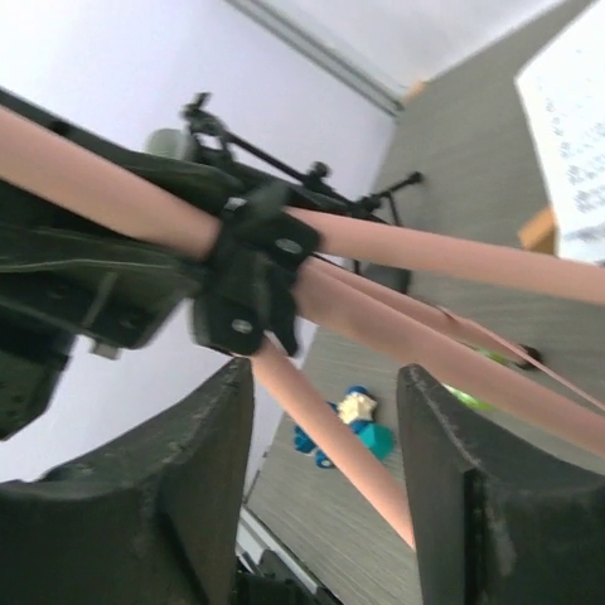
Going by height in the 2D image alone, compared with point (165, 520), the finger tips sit higher.
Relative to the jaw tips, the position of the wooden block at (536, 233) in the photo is higher.
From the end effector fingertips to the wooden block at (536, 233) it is 15 inches.
